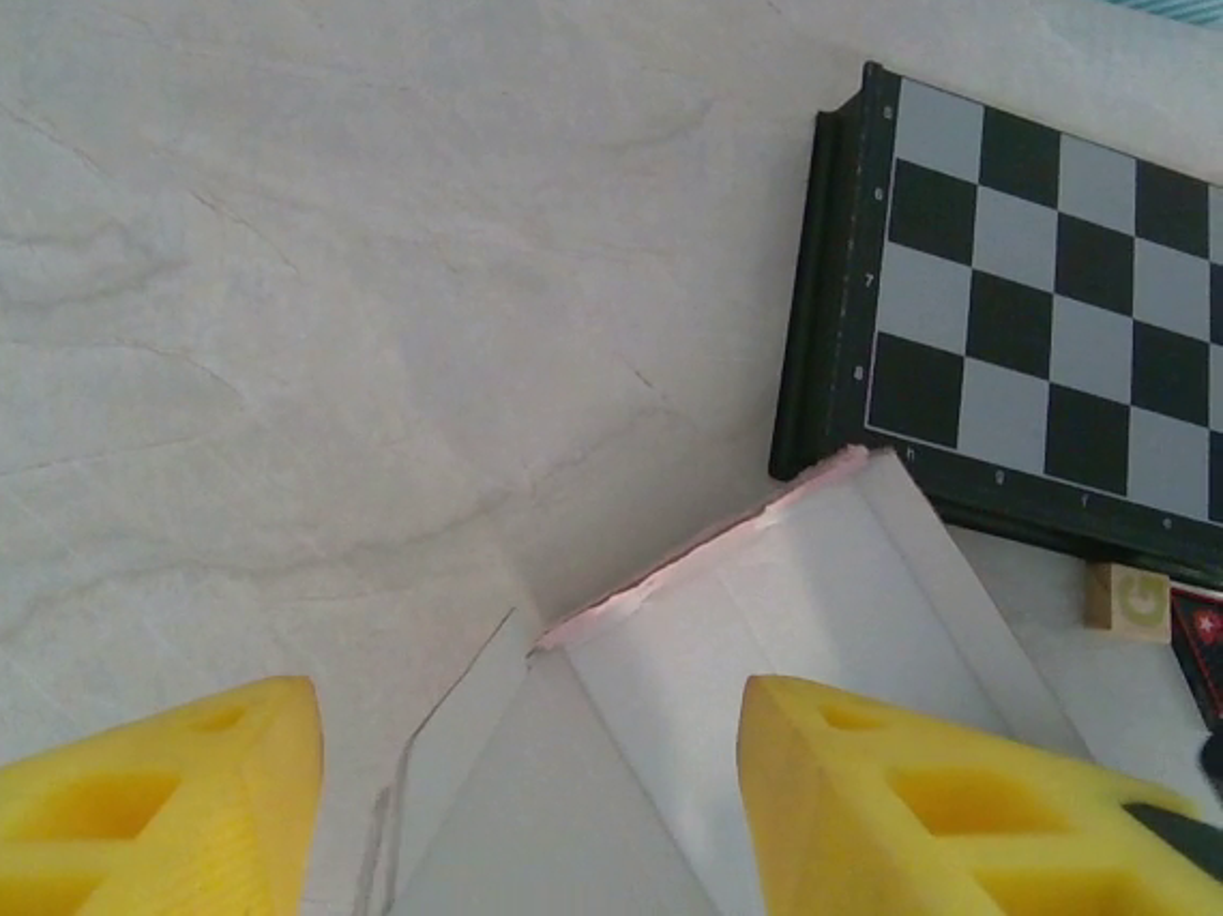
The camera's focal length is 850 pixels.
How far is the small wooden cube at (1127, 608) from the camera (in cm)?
37.1
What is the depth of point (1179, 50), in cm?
45.7
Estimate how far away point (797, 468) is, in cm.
34.8
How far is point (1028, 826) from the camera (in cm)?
6.5
